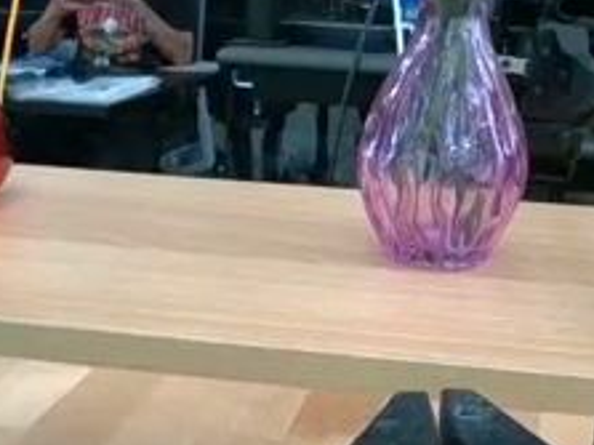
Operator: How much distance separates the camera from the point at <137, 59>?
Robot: Roughly 265.9 centimetres from the viewpoint.
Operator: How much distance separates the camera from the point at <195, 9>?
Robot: Roughly 278.3 centimetres from the viewpoint.
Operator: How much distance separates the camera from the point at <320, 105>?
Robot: Roughly 114.2 centimetres from the viewpoint.
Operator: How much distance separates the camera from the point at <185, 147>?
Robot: Roughly 278.2 centimetres from the viewpoint.
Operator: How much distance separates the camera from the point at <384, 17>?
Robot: Roughly 111.2 centimetres from the viewpoint.
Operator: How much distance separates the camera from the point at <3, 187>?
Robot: Roughly 40.4 centimetres from the viewpoint.
